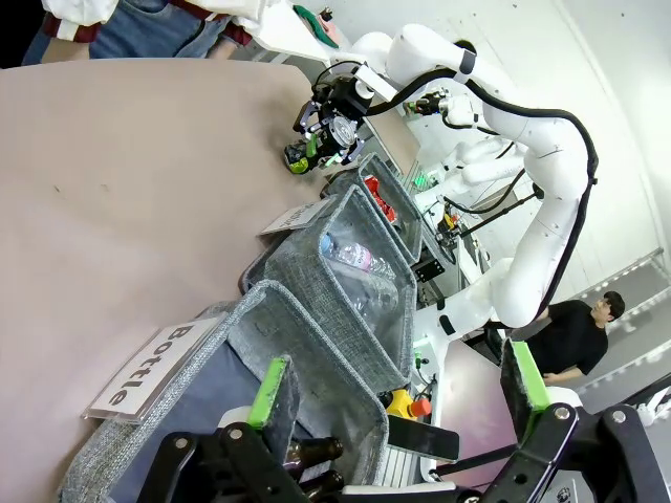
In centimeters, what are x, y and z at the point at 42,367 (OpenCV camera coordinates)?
(-23.9, 9.1, 24.8)

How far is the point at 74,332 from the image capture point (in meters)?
0.296

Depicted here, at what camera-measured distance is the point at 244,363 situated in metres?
0.421

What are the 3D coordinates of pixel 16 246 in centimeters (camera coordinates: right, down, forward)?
(-28.9, -1.2, 27.0)

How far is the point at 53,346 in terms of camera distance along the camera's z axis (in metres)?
0.269

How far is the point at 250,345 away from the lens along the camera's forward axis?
0.414m

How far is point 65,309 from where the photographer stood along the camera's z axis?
29.6cm

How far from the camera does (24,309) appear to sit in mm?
256

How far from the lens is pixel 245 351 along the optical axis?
413 mm

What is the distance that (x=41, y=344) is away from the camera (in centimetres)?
25.8

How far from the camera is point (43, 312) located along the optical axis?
0.273 m
